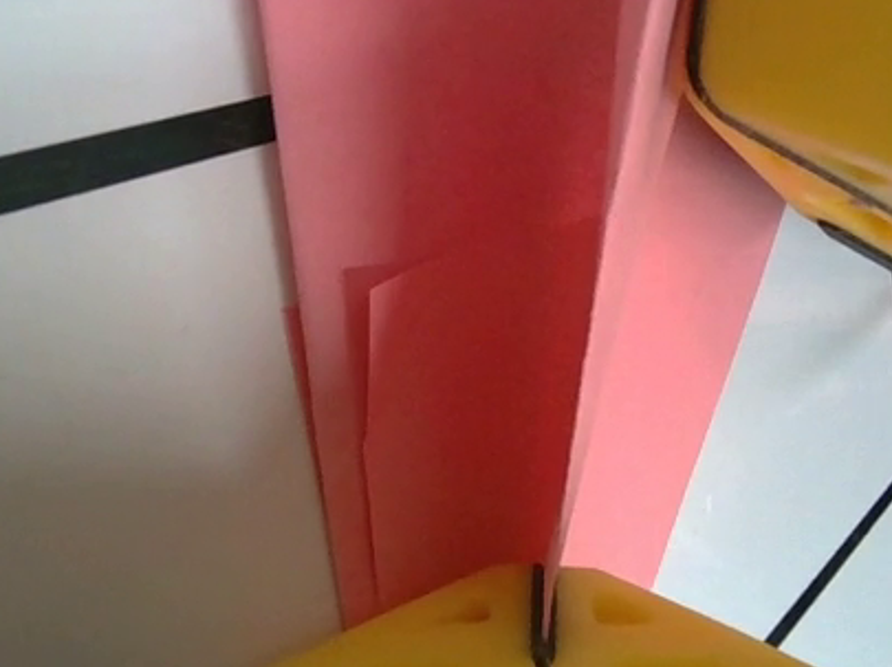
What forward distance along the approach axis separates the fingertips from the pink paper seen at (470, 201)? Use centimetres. 1.7 centimetres
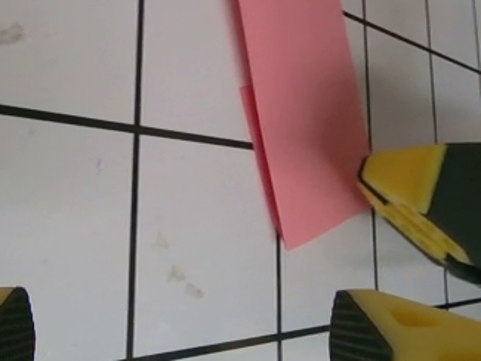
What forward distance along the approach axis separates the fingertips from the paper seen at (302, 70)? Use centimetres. 25.6 centimetres
